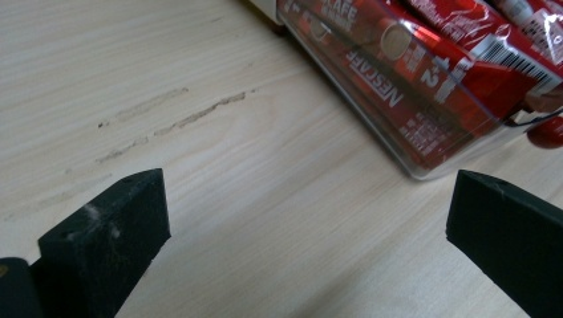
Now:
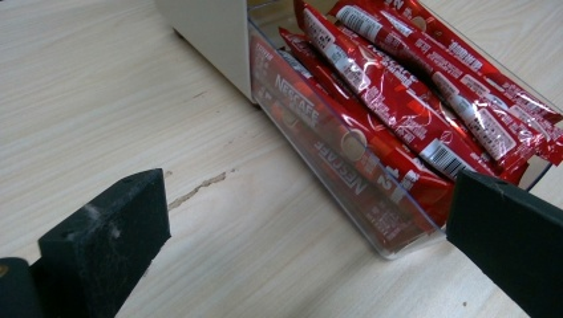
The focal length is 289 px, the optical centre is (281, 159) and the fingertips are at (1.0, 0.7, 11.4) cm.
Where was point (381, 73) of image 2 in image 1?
out of view
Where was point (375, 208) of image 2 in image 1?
[410, 121]
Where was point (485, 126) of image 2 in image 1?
[543, 29]
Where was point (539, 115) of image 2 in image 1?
out of view
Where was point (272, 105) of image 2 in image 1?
[300, 19]
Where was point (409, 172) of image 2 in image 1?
[462, 61]
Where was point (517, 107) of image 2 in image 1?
out of view
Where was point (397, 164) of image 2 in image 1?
[448, 54]
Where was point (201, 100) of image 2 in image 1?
[219, 24]
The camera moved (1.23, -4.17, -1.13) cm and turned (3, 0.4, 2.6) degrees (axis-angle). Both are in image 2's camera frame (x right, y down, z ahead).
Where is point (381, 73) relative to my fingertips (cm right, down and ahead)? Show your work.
Match in image 1: out of view, so can't triangulate
Depth by eye ≈ 15.4 cm
Right of the camera = (x - centre x) · depth / focal length = (381 - 281) · 15.4 / 289 = 5.3 cm
Down from the camera = (y - centre y) · depth / focal length = (73 - 159) · 15.4 / 289 = -4.6 cm
From the fingertips = (right, down, depth) - fingertips = (5.3, -4.6, 15.4) - (1.0, 0.7, 11.4) = (4.3, -5.3, 4.0) cm
Would closing now pinch that exact spot? no
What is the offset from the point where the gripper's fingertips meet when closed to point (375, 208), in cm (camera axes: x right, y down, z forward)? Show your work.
Match in image 1: (410, 121)
Lens distortion: small
Without the rotation = (410, 121) rotated by (-3, -0.4, -2.6) degrees = (405, 131)
Disparity in y = 131 - 208 = -77 px
Pixels from centre = 131 - 159 = -28 px
Depth = (focal length · move down - pixels from centre · move ahead) / disparity = (289 · (-4.17) - (-28) · (-1.13)) / (-77) = (-1205.13 - 31.64) / (-77) = -1236.77 / (-77) = 16.1 cm
Right of the camera = (x - centre x) · depth / focal length = (375 - 281) · 16.1 / 289 = 5.2 cm
Down from the camera = (y - centre y) · depth / focal length = (208 - 159) · 16.1 / 289 = 2.7 cm
From the fingertips = (right, down, depth) - fingertips = (5.2, 2.7, 16.1) - (1.0, 0.7, 11.4) = (4.2, 2.0, 4.7) cm
Would closing now pinch that exact spot? no
